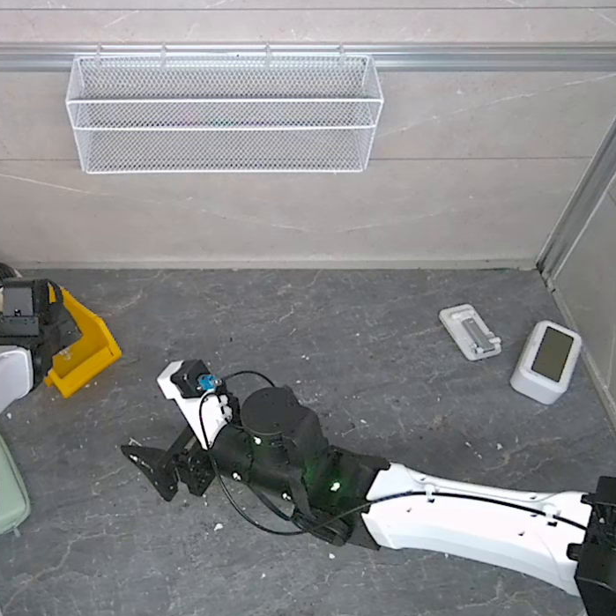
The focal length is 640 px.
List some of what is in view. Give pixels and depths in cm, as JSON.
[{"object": "white wire mesh basket", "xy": [135, 121], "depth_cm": 90.5}]
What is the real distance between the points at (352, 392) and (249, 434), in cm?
49.7
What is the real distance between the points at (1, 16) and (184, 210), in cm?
42.9
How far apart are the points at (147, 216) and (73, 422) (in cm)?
40.2
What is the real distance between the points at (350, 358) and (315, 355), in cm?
5.8
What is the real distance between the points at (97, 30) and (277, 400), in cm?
62.2
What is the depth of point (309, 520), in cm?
60.2
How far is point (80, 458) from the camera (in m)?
0.98
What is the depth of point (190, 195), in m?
1.15
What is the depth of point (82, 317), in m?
1.06
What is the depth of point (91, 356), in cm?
105.1
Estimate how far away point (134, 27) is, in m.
0.92
